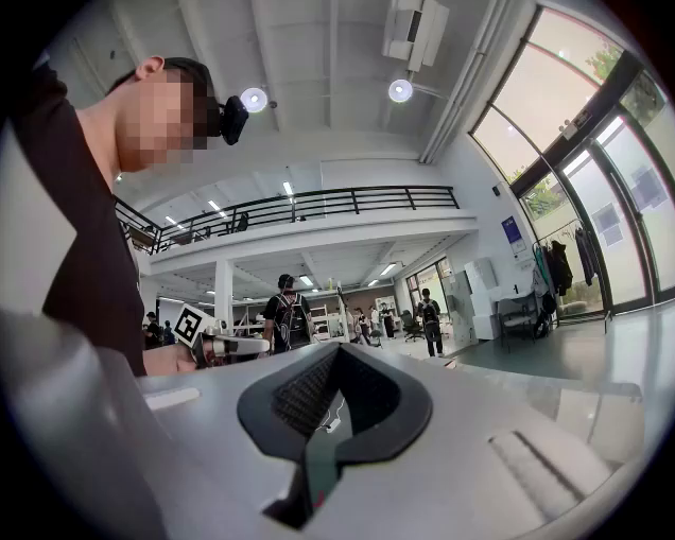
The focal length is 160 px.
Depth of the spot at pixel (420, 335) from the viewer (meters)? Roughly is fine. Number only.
5.0

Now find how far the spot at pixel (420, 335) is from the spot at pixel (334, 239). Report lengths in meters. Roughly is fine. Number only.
4.7

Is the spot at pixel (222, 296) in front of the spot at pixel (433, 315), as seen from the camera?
Yes

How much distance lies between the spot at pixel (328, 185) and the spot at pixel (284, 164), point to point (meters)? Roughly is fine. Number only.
1.3

